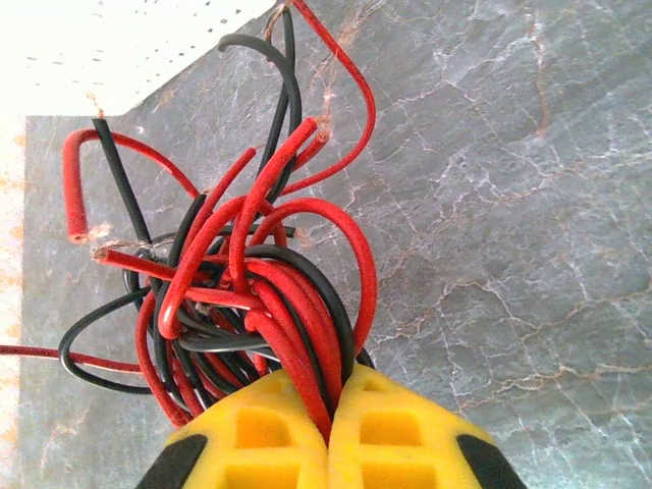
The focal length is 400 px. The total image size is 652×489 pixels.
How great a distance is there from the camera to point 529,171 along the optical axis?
0.13m

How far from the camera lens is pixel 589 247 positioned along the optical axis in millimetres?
119

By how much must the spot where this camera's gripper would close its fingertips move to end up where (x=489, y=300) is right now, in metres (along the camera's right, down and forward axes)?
(0.055, -0.015, 0.044)

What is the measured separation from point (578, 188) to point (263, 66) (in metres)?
0.17

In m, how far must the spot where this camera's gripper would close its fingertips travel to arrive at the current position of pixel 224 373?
0.03

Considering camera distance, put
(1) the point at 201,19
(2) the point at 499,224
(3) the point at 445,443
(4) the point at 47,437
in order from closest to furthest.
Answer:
(3) the point at 445,443, (2) the point at 499,224, (1) the point at 201,19, (4) the point at 47,437

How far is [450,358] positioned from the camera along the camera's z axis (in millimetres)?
145

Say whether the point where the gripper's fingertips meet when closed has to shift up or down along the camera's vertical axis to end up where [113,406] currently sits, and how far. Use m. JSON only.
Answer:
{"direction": "down", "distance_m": 0.100}

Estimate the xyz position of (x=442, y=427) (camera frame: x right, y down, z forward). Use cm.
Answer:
(1.9, 3.1, 6.6)

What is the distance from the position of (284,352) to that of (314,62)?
16.4cm

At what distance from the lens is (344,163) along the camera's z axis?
17.7 centimetres

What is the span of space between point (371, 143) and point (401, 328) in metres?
0.08

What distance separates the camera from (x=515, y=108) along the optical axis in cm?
13.5

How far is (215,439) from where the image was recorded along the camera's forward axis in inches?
2.45

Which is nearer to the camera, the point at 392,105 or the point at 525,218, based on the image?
the point at 525,218

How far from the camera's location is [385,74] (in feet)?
0.56

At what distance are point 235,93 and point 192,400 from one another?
7.37 inches

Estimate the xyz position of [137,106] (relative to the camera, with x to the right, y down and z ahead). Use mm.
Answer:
(-155, -108, 318)

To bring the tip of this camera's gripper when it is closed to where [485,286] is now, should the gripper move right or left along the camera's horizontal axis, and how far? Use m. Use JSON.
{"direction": "right", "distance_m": 0.054}

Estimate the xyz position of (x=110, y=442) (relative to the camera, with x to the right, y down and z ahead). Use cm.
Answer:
(-18.0, 16.5, 32.3)

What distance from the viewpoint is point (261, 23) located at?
0.22 metres

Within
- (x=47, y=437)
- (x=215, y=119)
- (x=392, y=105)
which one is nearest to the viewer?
(x=392, y=105)

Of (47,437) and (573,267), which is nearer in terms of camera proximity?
(573,267)

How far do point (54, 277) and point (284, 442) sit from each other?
46.8 centimetres

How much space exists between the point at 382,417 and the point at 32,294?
21.97 inches

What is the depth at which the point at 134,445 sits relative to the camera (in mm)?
296

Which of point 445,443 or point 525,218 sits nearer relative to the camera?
point 445,443
